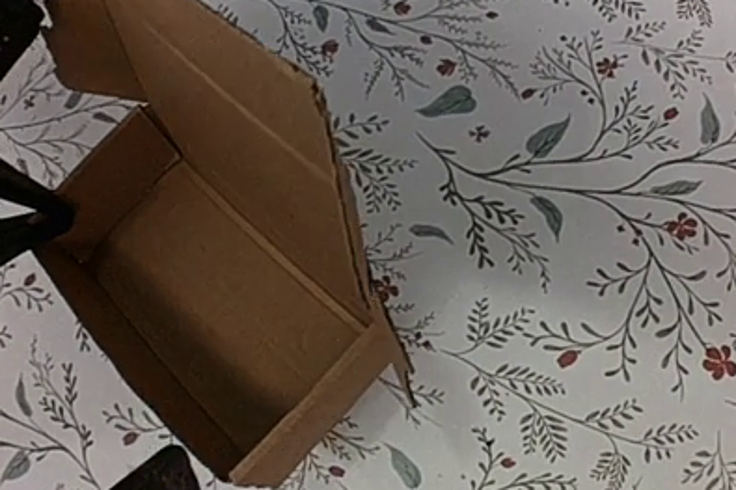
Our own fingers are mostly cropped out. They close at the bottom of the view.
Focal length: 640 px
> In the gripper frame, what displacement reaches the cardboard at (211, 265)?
The TCP reaches the cardboard at (211, 265) after a tool-frame translation of 13.6 centimetres left, 10.2 centimetres down and 20.9 centimetres forward.
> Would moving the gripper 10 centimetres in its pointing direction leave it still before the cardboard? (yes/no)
yes
